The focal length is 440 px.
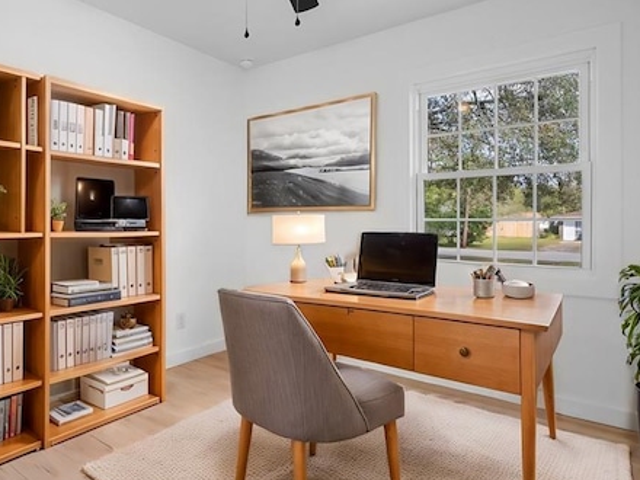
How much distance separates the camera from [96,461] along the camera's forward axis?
6.70 feet

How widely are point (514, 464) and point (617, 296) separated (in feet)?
3.85

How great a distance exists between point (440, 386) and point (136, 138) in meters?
2.76

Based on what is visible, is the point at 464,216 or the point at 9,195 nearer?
the point at 9,195

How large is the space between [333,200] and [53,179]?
6.86ft

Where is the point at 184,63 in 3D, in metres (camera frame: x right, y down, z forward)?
(-1.14, -1.47, 3.52)

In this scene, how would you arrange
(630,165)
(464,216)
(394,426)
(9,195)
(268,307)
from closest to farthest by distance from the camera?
1. (268,307)
2. (394,426)
3. (9,195)
4. (630,165)
5. (464,216)

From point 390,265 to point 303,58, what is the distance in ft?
7.45

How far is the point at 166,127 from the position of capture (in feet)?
11.1

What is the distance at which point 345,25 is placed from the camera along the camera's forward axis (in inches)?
129

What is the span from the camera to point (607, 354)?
2.77 m

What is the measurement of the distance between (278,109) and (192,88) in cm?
79

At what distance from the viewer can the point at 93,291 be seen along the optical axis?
2.47 metres

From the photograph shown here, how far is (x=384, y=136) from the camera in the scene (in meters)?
3.45

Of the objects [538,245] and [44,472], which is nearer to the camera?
[44,472]

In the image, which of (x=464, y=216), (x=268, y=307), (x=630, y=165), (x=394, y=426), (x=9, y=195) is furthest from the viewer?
(x=464, y=216)

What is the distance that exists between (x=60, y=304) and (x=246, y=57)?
2.63m

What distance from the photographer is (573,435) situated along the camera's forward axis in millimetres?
2567

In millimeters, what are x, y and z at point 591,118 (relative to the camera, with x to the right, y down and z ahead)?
(1582, -722, 2786)

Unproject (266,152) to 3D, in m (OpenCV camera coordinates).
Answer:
(-0.50, -0.82, 4.02)

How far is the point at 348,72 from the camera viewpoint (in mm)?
3587

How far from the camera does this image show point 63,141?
235cm
